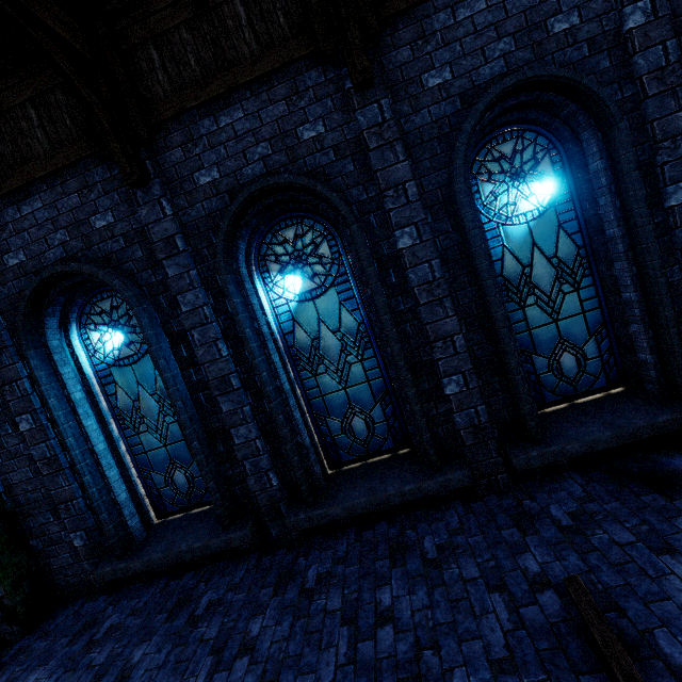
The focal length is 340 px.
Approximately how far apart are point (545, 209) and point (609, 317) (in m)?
1.66

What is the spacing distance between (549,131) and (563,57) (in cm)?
73

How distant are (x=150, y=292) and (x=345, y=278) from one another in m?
2.66

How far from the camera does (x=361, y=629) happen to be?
3.32 m

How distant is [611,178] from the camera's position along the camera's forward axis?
153 inches

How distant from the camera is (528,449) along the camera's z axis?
13.7 ft

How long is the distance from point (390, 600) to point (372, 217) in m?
4.26

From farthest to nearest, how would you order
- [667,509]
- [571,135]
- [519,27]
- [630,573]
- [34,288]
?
1. [34,288]
2. [571,135]
3. [519,27]
4. [667,509]
5. [630,573]

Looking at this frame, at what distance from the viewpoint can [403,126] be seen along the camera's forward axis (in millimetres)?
4055

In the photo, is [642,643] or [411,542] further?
[411,542]

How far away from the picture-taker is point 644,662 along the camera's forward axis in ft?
7.79

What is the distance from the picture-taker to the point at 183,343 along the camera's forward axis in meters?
4.68

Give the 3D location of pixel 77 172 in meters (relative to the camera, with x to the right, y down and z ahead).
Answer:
(-3.47, -2.22, 4.48)

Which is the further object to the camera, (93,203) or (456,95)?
(93,203)

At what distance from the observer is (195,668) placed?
3523mm

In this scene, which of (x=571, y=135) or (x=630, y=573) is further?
(x=571, y=135)

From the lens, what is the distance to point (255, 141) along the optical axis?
423 centimetres

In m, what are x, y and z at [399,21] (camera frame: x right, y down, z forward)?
(0.67, -3.66, 3.91)

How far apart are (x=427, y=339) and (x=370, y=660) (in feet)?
10.7

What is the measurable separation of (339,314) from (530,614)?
146 inches

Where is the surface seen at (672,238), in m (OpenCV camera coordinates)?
(3.85, -1.19, 3.95)

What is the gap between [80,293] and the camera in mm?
5027

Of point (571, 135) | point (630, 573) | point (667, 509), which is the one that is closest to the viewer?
point (630, 573)
